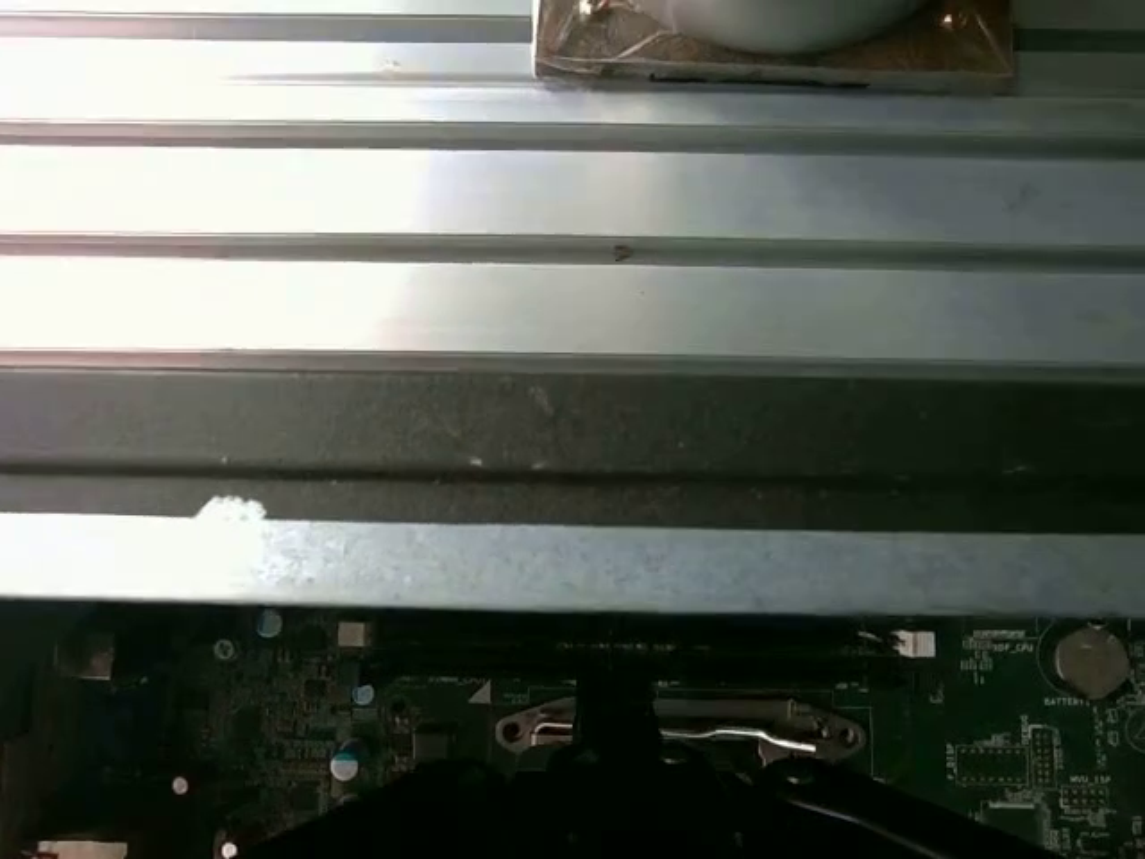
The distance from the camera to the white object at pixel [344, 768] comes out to 19.0cm.
